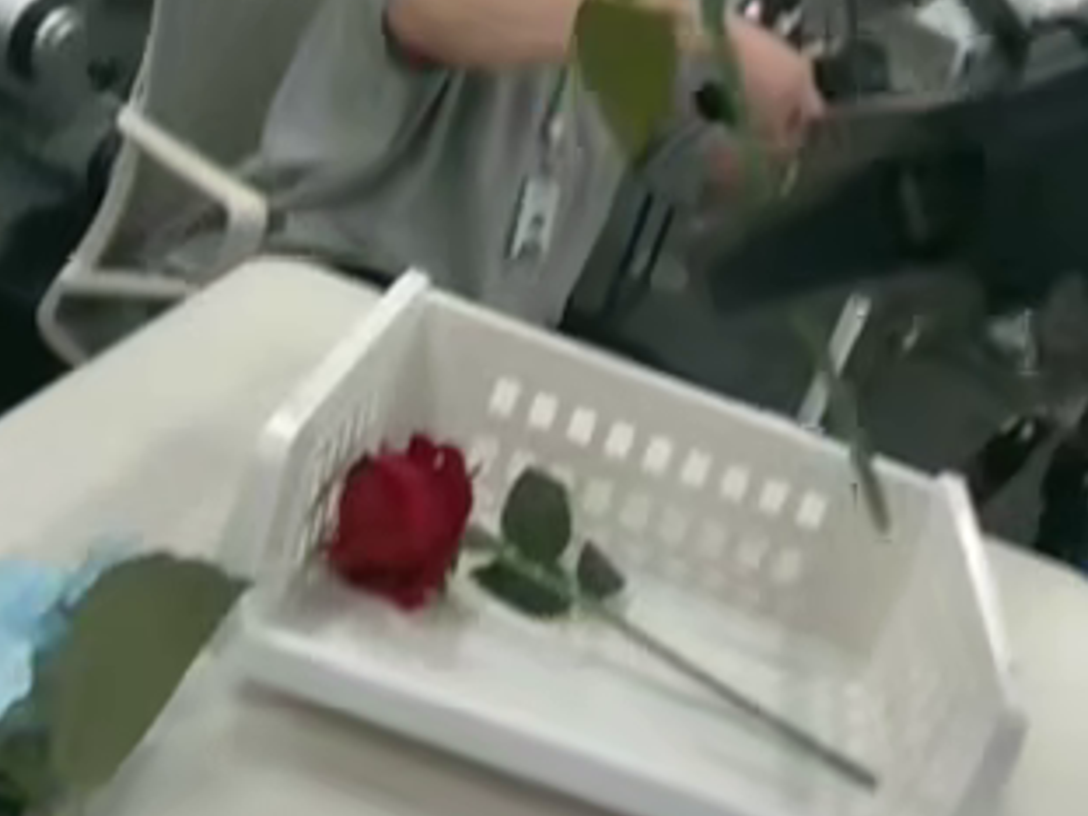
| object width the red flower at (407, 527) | 6.3 centimeters |
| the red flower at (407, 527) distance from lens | 68.1 centimeters |
